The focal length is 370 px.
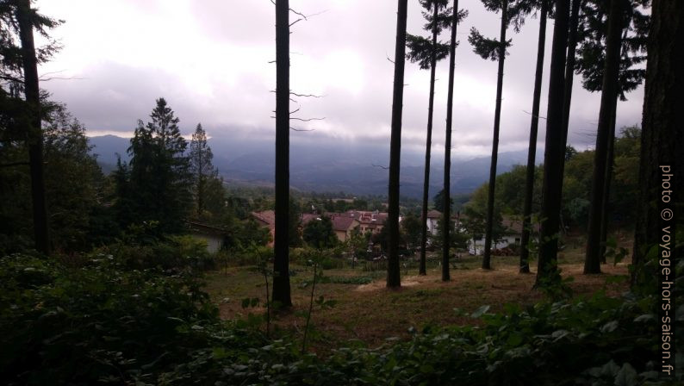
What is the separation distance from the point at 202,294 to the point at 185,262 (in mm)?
1001

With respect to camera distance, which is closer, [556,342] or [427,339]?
[556,342]

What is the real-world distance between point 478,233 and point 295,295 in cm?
2538

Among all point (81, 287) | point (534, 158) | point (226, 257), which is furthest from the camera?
point (226, 257)

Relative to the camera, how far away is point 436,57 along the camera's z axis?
13727 millimetres

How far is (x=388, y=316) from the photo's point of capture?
23.7ft

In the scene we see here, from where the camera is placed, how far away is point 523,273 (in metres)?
12.9

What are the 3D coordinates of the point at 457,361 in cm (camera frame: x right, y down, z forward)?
(55, 80, 175)

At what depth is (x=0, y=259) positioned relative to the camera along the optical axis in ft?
14.4

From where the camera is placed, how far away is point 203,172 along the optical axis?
46406 millimetres

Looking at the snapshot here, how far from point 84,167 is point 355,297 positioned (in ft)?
68.6

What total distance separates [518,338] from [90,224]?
28.0 m

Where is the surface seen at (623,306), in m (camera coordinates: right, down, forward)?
(1.28, 0.52, 1.67)

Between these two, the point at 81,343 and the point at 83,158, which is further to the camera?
the point at 83,158

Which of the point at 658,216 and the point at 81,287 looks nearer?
the point at 658,216

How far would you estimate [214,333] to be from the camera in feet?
8.02

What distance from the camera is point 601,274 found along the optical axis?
34.7 ft

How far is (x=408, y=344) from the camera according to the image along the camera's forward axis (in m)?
2.22

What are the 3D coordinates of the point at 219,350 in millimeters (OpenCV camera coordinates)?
(-620, 794, 1849)

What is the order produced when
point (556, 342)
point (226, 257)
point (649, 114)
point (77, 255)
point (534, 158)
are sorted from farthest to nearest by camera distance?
point (226, 257), point (534, 158), point (77, 255), point (649, 114), point (556, 342)

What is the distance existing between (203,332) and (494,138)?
46.7 ft

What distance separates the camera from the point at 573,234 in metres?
40.7

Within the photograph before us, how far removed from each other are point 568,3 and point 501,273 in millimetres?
9313
